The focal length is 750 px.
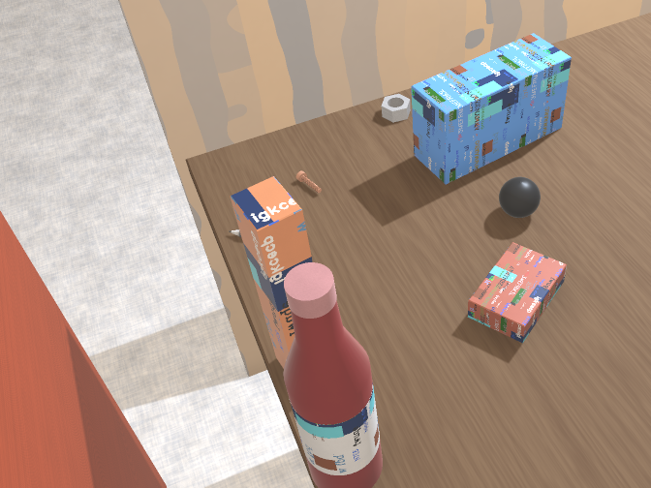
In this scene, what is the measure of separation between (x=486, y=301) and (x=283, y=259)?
0.732 feet

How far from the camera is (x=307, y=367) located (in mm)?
483

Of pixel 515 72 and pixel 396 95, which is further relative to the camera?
pixel 396 95

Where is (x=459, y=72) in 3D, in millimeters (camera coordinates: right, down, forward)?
(146, -187, 806)

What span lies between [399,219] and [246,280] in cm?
17.5

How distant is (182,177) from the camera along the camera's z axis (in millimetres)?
1145

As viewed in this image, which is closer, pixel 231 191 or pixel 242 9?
pixel 231 191

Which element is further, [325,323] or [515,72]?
[515,72]

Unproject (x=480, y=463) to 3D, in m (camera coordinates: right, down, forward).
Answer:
(0.125, 0.178, 0.599)

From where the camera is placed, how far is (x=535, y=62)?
0.803 meters

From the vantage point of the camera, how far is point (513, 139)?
0.841 metres

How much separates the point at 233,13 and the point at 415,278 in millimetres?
474

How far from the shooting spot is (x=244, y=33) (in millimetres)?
1022

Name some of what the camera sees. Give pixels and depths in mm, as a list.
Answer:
- ball (519, 197): 751 mm
- bottle (329, 385): 486 mm
- nut (395, 107): 908 mm
- box (489, 106): 785 mm

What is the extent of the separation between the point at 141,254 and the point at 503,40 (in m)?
1.019

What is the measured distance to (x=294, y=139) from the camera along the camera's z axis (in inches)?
36.00

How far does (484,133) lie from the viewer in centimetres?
80.8

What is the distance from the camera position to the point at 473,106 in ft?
2.531
